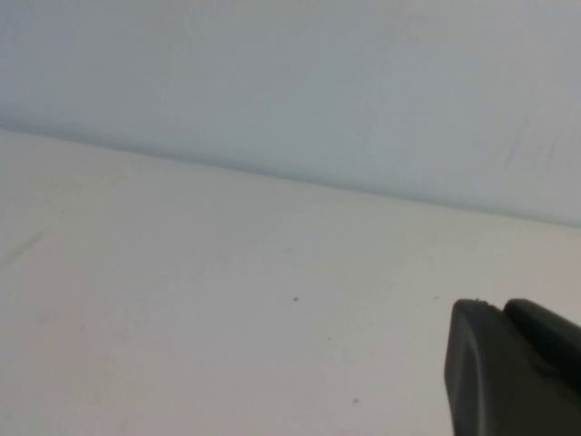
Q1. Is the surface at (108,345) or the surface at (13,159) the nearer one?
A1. the surface at (108,345)

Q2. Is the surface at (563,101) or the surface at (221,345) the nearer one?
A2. the surface at (221,345)

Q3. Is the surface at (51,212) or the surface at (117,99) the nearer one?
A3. the surface at (51,212)

